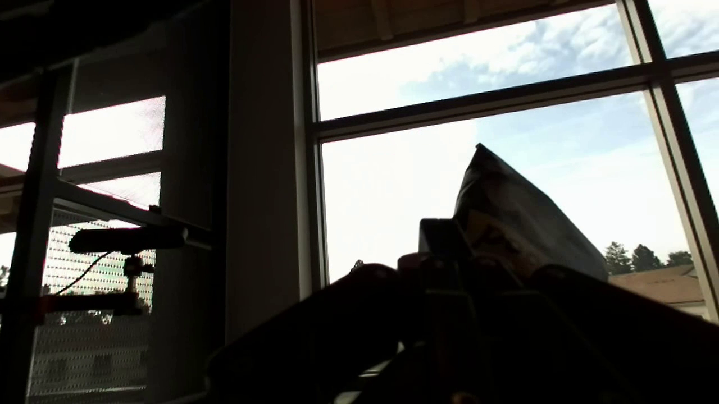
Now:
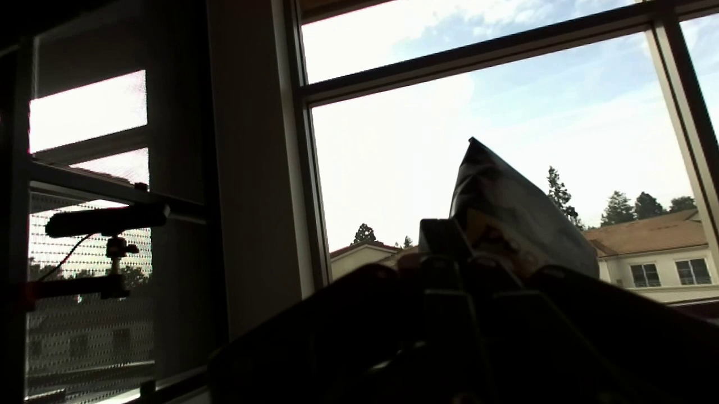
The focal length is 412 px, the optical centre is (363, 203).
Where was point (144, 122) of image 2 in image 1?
[160, 147]
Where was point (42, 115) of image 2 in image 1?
[73, 132]
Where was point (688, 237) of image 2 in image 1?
[685, 292]
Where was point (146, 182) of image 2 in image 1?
[158, 205]
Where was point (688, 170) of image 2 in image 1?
[684, 224]
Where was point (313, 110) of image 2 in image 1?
[324, 145]
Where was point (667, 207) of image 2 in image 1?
[665, 261]
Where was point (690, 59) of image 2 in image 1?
[685, 118]
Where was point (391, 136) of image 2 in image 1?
[397, 174]
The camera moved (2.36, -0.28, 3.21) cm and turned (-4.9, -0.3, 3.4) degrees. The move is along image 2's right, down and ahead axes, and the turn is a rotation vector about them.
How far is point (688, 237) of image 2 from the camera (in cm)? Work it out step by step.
Same point in image 1: (685, 292)
Lens distortion: small
Without the rotation = (685, 292) rotated by (4.9, 0.3, -3.4) degrees = (688, 237)
Parallax in x = 688 - 688 = 0 px, too small to triangulate
Depth by eye ≈ 128.4 cm
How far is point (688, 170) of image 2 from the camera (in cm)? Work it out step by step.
Same point in image 1: (684, 224)
Lens distortion: small
Without the rotation = (684, 224) rotated by (4.9, 0.3, -3.4) degrees = (688, 170)
Parallax in x = 688 - 688 = 0 px, too small to triangulate
Depth by eye ≈ 130.3 cm
